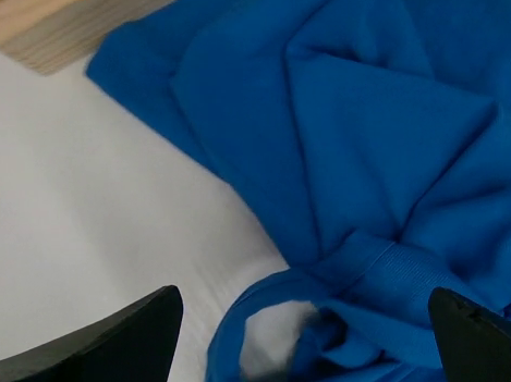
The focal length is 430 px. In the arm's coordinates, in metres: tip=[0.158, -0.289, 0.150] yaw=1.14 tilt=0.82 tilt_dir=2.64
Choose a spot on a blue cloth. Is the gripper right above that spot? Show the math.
Blue cloth: at (376, 114)
Where the gripper would land: (297, 270)
Error right in the image: about 0.045 m
Error up in the image: about 0.093 m
Image right, in the arm's axes = (cos(yaw), sin(yaw)) = (cos(1.14), sin(1.14)) = (0.418, 0.909)
Image up, in the arm's axes = (-sin(yaw), cos(yaw)) = (-0.909, 0.418)
Move = error right * image right + error up * image up = 0.045 * (0.418, 0.909) + 0.093 * (-0.909, 0.418) = (-0.066, 0.080) m
Target = tip + move = (0.158, -0.289) + (-0.066, 0.080) = (0.092, -0.209) m
Length of the move = sqrt((-0.066)^2 + 0.080^2) = 0.104 m
Lined up (within 0.02 m)? 0.104 >= 0.02, so no
